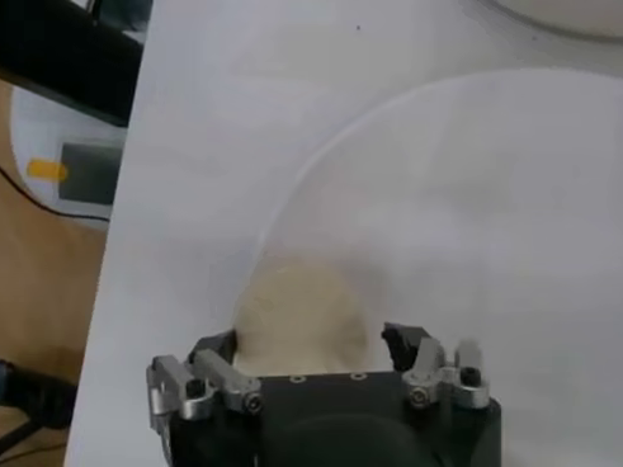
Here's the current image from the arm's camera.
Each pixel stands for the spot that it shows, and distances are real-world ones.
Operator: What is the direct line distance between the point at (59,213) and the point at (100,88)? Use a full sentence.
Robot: The 3D distance between the point at (59,213) and the point at (100,88) comes to 278 millimetres.
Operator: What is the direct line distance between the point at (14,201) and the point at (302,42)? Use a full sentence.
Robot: The 3D distance between the point at (14,201) and the point at (302,42) comes to 1103 millimetres.
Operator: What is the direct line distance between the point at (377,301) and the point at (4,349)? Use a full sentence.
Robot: The 3D distance between the point at (377,301) and the point at (4,349) comes to 1157 millimetres.
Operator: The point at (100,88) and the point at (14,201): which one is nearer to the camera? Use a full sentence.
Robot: Between the point at (100,88) and the point at (14,201), the one that comes first in depth is the point at (100,88).
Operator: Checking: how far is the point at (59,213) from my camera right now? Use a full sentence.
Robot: From the viewpoint of this photo, the point at (59,213) is 820 millimetres away.
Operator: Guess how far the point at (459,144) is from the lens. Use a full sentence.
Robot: The distance between the camera and the point at (459,144) comes out to 255 millimetres.
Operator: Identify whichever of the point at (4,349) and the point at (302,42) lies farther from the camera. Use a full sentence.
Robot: As for the point at (4,349) and the point at (302,42), the farther away is the point at (4,349).
